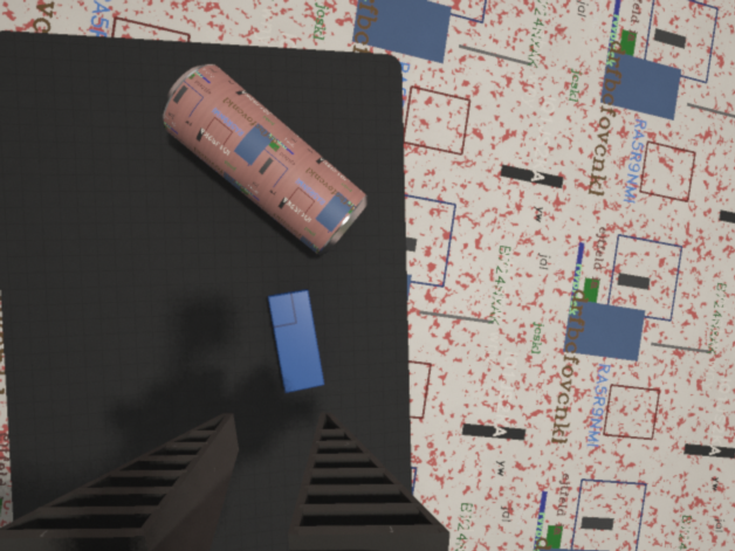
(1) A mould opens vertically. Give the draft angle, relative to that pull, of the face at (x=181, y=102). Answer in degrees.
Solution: 70
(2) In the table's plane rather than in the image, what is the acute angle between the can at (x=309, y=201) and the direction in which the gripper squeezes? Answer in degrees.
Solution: 40
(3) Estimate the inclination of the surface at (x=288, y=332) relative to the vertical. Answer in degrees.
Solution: 90
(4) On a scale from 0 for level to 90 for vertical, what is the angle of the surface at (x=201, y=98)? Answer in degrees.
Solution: 0
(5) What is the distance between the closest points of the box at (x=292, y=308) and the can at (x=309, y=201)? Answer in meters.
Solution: 0.027
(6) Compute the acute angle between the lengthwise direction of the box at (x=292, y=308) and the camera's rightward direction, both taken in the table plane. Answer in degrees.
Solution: 81
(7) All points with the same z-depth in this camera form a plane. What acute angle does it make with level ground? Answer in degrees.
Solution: 9
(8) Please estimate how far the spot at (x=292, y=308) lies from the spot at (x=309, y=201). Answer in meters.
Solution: 0.078
